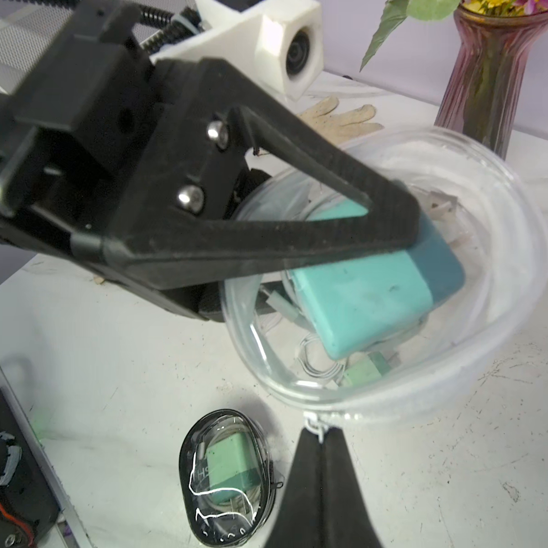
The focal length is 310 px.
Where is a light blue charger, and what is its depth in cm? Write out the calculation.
Location: (367, 297)
Endpoints: (307, 318), (454, 254)
Apparent size = sqrt((454 - 307)^2 + (318 - 254)^2) = 160 px
Physical size: about 4.8 cm
Depth = focal length * physical size / apparent size = 310 * 4.8 / 160 = 9.3 cm
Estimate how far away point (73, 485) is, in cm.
32.6
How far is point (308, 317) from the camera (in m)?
0.092
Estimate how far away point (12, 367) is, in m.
0.407
